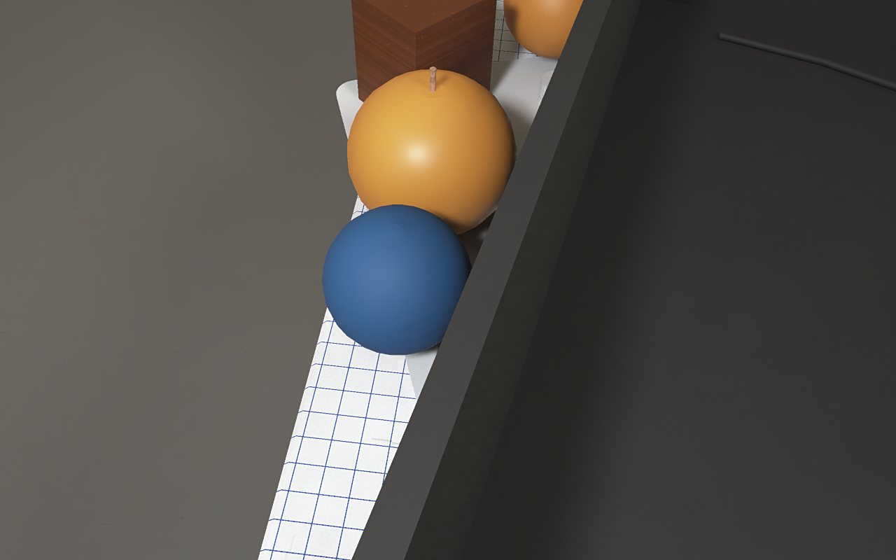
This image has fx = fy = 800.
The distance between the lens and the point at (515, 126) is 41.2cm.
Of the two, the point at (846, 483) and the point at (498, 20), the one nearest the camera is the point at (846, 483).
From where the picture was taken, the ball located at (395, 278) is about 27.6cm away.
